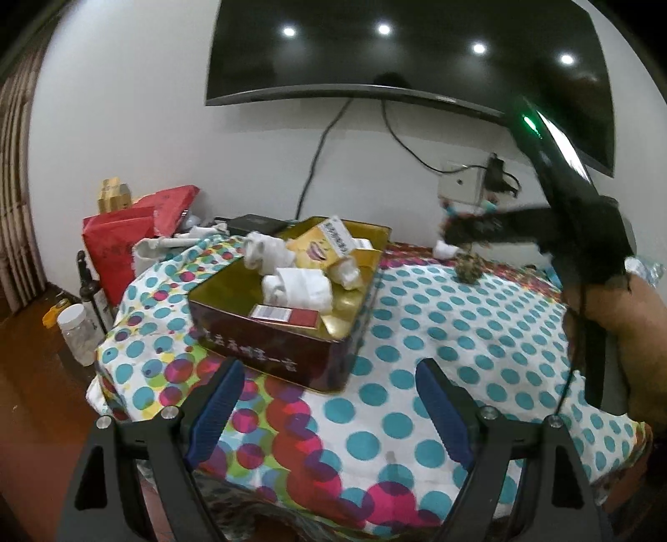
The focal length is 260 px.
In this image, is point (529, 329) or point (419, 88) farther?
point (419, 88)

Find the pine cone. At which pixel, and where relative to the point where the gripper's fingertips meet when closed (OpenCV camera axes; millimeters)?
(468, 269), offset (228, -65, 243)

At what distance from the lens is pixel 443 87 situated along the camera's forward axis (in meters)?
0.312

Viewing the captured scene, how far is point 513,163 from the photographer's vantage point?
0.413 metres

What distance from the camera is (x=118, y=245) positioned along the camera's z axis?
35.7 centimetres

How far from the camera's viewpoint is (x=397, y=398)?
0.638 feet

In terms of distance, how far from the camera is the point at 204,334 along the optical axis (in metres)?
0.217

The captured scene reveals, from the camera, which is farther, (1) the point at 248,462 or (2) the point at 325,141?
(2) the point at 325,141

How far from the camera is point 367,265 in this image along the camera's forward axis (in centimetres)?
39.3

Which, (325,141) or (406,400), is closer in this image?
(406,400)

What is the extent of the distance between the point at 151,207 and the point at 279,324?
0.381 meters

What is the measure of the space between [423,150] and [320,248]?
350 millimetres

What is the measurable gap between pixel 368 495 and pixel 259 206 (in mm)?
609

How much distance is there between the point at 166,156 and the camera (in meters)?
0.565

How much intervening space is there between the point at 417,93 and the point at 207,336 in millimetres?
479

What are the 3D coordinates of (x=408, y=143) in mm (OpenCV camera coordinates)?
(167, -303, 459)

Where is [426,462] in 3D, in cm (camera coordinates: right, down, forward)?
(6.8, 12.3, 14.0)

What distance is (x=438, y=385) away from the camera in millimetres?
87

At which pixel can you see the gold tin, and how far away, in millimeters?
(271,352), 194 millimeters
